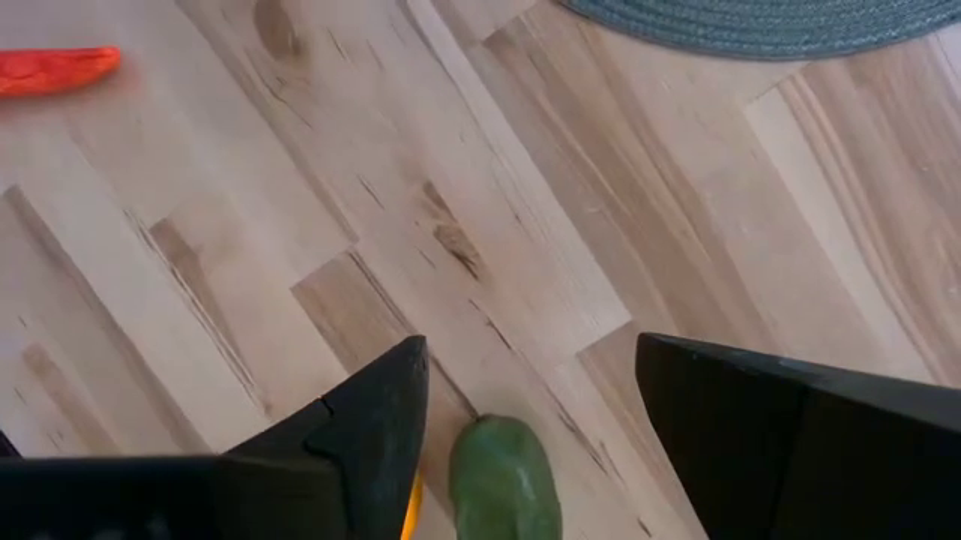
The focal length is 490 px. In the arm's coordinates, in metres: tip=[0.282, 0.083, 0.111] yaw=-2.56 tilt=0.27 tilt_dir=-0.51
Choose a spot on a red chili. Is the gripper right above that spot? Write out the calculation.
Red chili: at (38, 72)
Where the gripper would land: (546, 281)
Gap right in the image ≈ -0.233 m
Gap up in the image ≈ 0.095 m
Image right, in the arm's axes = (cos(yaw), sin(yaw)) = (cos(-2.56), sin(-2.56)) = (-0.836, -0.549)
Image up, in the arm's axes = (-sin(yaw), cos(yaw)) = (0.549, -0.836)
Move = gap right × image right + gap up × image up = -0.233 × (-0.836, -0.549) + 0.095 × (0.549, -0.836) = (0.247, 0.048) m
Target = tip + move = (0.282, 0.083) + (0.247, 0.048) = (0.529, 0.131) m
Distance to move = √(0.247² + 0.048²) = 0.252 m
Lined up (within 0.02 m)? 0.252 ≥ 0.02, so no
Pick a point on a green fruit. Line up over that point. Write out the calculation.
Green fruit: at (502, 479)
Where the gripper would land: (546, 281)
Gap right in the image ≈ -0.016 m
Gap up in the image ≈ -0.077 m
Image right, in the arm's axes = (cos(yaw), sin(yaw)) = (cos(-2.56), sin(-2.56)) = (-0.836, -0.549)
Image up, in the arm's axes = (-sin(yaw), cos(yaw)) = (0.549, -0.836)
Move = gap right × image right + gap up × image up = -0.016 × (-0.836, -0.549) + (-0.077) × (0.549, -0.836) = (-0.029, 0.073) m
Target = tip + move = (0.282, 0.083) + (-0.029, 0.073) = (0.253, 0.156) m
Distance to move = √((-0.029)² + 0.073²) = 0.079 m
Already lined up (within 0.02 m)? 0.079 ≥ 0.02, so no
